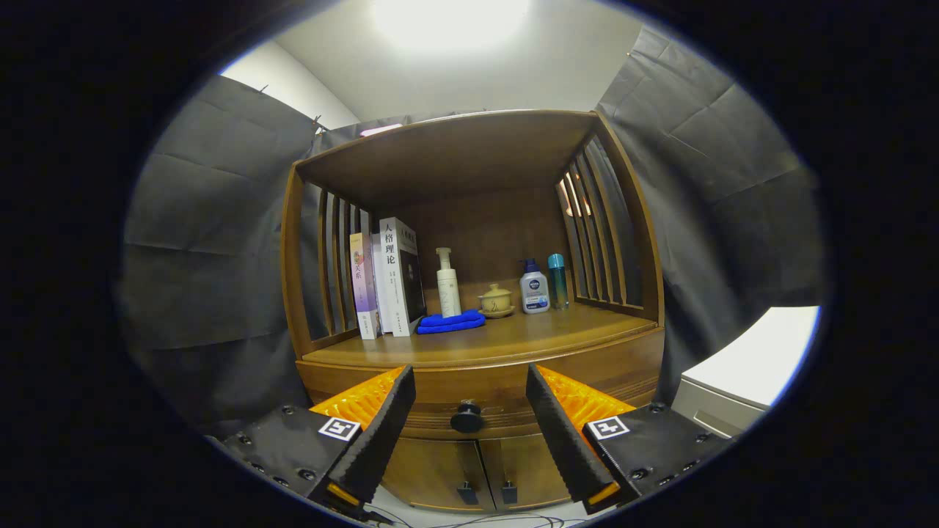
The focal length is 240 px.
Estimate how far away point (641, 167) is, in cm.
96.2
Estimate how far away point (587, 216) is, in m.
0.453
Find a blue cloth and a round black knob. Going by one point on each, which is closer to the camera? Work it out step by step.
Blue cloth: pixel (435, 325), depth: about 43.6 cm
Round black knob: pixel (467, 422), depth: about 22.5 cm
Depths: 22.5 < 43.6
Closer to the camera: round black knob
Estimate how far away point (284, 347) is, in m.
0.617
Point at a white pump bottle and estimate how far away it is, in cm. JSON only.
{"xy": [448, 290], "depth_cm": 51.5}
